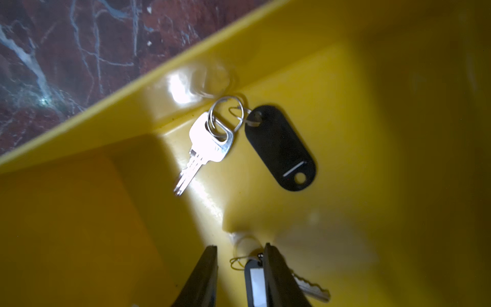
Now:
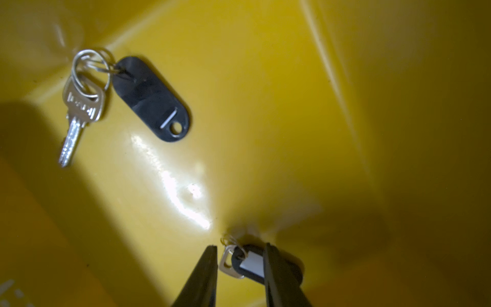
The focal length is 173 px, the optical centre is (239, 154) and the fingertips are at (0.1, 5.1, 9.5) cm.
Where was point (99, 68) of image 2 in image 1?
[234, 113]
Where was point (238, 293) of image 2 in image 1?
out of view
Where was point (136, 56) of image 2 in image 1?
[272, 105]
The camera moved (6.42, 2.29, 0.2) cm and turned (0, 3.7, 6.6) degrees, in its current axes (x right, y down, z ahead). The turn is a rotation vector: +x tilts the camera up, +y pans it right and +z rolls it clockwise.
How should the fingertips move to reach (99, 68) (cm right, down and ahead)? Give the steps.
In image 1: (234, 113)
Lens distortion: small
Corrected for the turn = (234, 113) rotated by (0, -3.7, -6.6) degrees = (218, 114)
Disparity in x = 218 - 99 = 119 px
Pixels from centre = 218 - 239 = -21 px
Depth = (focal length · move right - pixels from centre · move ahead) / disparity = (173 · 6.42 - (-21) · 0.2) / 119 = (1110.66 - (-4.2)) / 119 = 1114.86 / 119 = 9.4 cm
Right of the camera ≈ -7.7 cm
Down from the camera ≈ -4.3 cm
From the fingertips = (right, down, depth) - fingertips = (-7.7, -4.3, 9.4) - (0.1, 5.1, 9.5) = (-7.8, -9.4, -0.1) cm
Between the fingers? no
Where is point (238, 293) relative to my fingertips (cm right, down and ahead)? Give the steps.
In image 1: out of view, so can't triangulate
Depth by eye ≈ 11.9 cm
Right of the camera ≈ -0.1 cm
Down from the camera ≈ 8.9 cm
From the fingertips = (right, down, depth) - fingertips = (-0.1, 8.9, 11.9) - (0.1, 5.1, 9.5) = (-0.2, 3.8, 2.4) cm
Between the fingers? no
